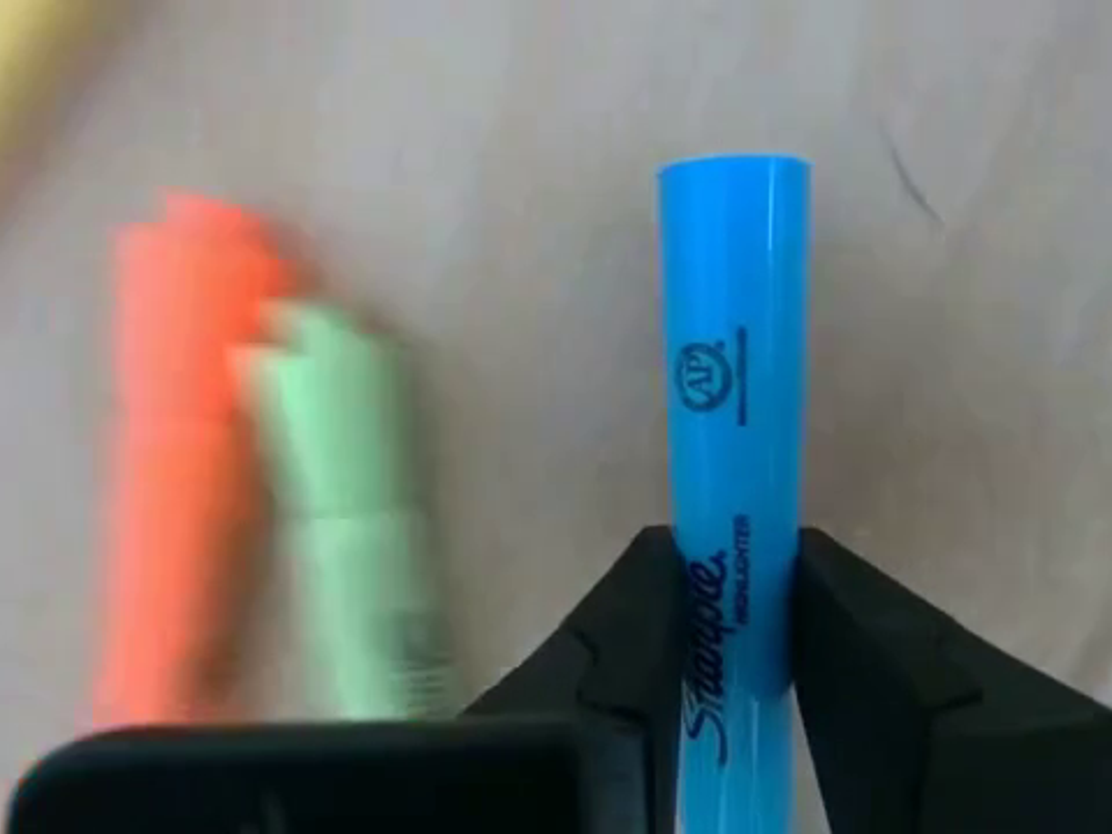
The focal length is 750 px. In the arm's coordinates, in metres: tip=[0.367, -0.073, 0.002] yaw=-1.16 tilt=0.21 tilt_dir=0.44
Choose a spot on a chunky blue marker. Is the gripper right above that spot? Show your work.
Chunky blue marker: pixel (735, 374)
Going straight down, the gripper lands at: (724, 555)
Error right in the image ≈ 0.000 m
Error up in the image ≈ 0.028 m
Image right, in the arm's axes = (cos(yaw), sin(yaw)) = (cos(-1.16), sin(-1.16)) = (0.399, -0.917)
Image up, in the arm's axes = (-sin(yaw), cos(yaw)) = (0.917, 0.399)
Move = error right × image right + error up × image up = 0.000 × (0.399, -0.917) + 0.028 × (0.917, 0.399) = (0.026, 0.011) m
New position = tip + move = (0.367, -0.073) + (0.026, 0.011) = (0.393, -0.062) m
Length of the move = √(0.026² + 0.011²) = 0.028 m
Lined up (within 0.02 m)? 0.028 ≥ 0.02, so no
